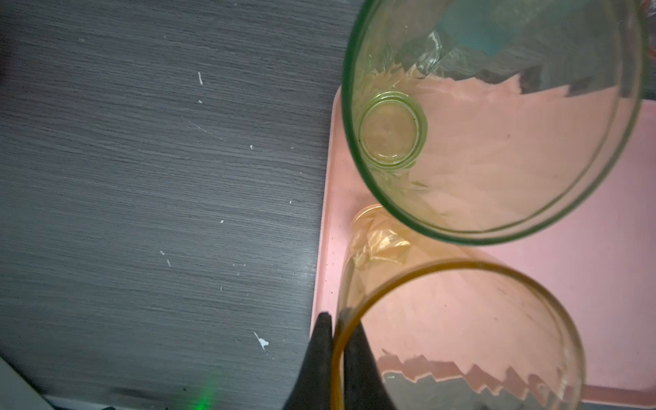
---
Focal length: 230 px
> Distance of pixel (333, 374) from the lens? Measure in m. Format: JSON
{"estimate_m": 0.070}
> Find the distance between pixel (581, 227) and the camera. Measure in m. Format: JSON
{"estimate_m": 0.213}
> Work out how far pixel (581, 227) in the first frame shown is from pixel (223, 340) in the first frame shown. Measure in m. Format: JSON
{"estimate_m": 0.366}
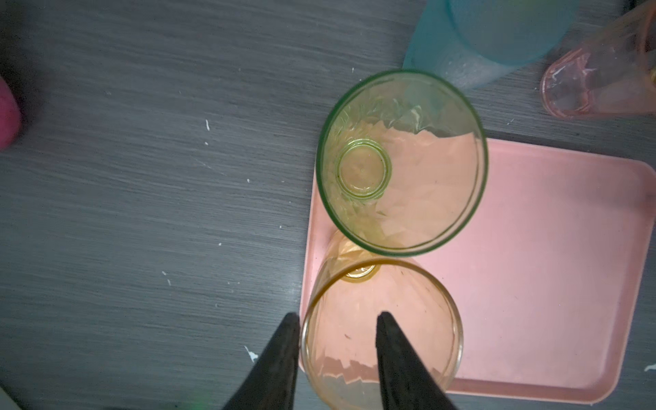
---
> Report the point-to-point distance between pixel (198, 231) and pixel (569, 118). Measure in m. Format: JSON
{"estimate_m": 0.414}
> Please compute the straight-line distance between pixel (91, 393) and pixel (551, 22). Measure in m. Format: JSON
{"estimate_m": 0.518}
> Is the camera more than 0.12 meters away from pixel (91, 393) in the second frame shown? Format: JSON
{"estimate": true}
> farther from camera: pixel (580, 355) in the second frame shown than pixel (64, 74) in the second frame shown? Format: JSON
{"estimate": true}
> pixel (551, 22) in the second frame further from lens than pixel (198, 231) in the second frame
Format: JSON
{"estimate": false}
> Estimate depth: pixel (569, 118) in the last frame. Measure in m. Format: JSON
{"estimate_m": 0.243}
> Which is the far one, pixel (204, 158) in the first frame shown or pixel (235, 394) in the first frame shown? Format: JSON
{"estimate": "pixel (235, 394) in the first frame shown"}
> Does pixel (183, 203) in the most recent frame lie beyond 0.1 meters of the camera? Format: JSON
{"estimate": true}
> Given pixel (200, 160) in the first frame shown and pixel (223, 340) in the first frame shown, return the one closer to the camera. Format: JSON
{"estimate": "pixel (200, 160) in the first frame shown"}
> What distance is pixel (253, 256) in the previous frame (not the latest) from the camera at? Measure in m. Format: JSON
{"estimate_m": 0.224}
